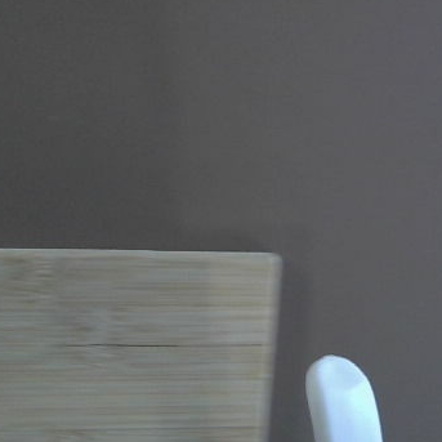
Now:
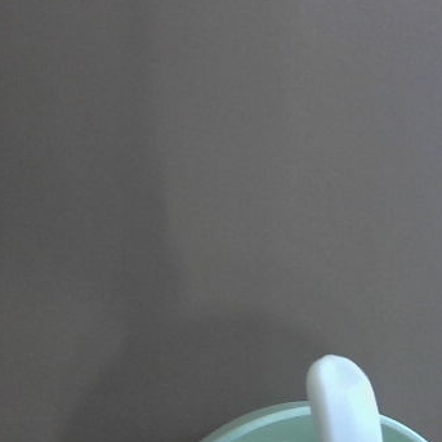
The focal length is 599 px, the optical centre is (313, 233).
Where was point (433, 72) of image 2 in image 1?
out of view
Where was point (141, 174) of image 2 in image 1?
out of view
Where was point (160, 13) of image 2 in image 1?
out of view
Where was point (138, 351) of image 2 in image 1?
out of view
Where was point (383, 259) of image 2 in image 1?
out of view
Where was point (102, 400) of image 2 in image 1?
out of view
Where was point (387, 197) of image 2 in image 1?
out of view
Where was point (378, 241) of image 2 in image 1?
out of view
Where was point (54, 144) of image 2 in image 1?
out of view
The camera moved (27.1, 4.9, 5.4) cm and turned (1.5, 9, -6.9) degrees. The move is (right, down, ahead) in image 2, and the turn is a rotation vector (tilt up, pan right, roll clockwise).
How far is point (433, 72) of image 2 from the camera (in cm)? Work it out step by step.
In image 1: out of view, so can't triangulate
Depth by eye ≈ 27.8 cm
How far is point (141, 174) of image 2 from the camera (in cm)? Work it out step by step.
In image 1: out of view, so can't triangulate
Depth by eye ≈ 24.5 cm
